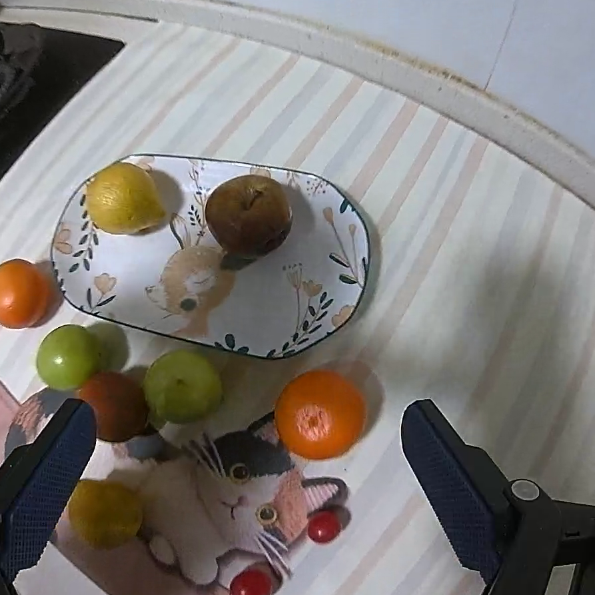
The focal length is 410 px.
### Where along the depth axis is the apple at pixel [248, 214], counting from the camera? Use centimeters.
Roughly 29.3 cm.

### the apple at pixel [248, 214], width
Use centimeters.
roughly 6.1 cm

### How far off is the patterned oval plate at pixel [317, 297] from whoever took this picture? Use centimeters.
Its depth is about 31.9 cm.

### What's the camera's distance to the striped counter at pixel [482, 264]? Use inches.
Somewhere near 12.4 in.

